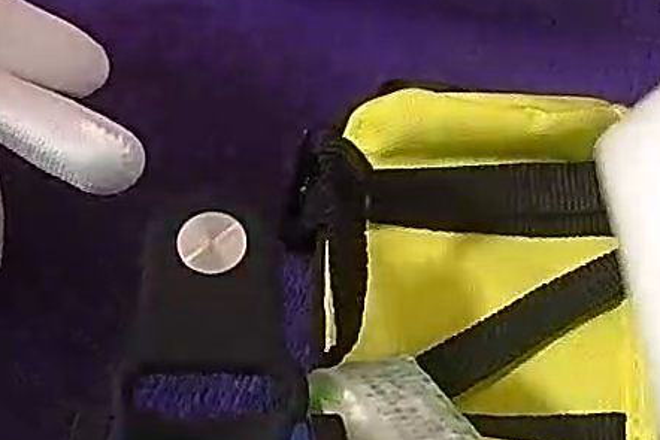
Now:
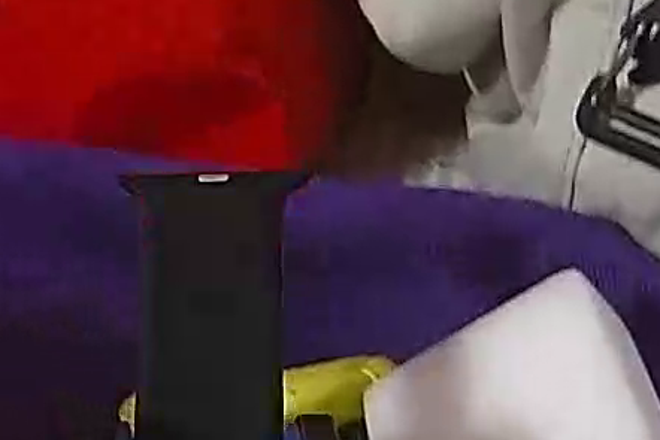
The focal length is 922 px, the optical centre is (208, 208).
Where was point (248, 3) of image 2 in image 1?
out of view
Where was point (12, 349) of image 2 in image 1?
[209, 68]
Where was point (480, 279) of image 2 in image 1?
out of view
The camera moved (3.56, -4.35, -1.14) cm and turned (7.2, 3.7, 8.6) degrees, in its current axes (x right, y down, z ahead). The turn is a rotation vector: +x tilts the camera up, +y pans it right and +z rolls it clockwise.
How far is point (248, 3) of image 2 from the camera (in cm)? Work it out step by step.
Match in image 1: out of view, so can't triangulate
Depth ~ 20.3 cm
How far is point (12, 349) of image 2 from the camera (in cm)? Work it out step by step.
Match in image 1: (209, 68)
Lens distortion: small
Without the rotation = (209, 68) rotated by (-7.2, -3.7, -8.6) degrees = (138, 190)
Parallax in y = 190 - 349 = -159 px
Pixels from centre = 190 - 208 = -18 px
Depth = (focal length * move down - pixels from centre * move ahead) / parallax = (922 * (-4.35) - (-18) * (-1.14)) / (-159) = (-4010.7 - 20.52) / (-159) = -4031.22 / (-159) = 25.4 cm
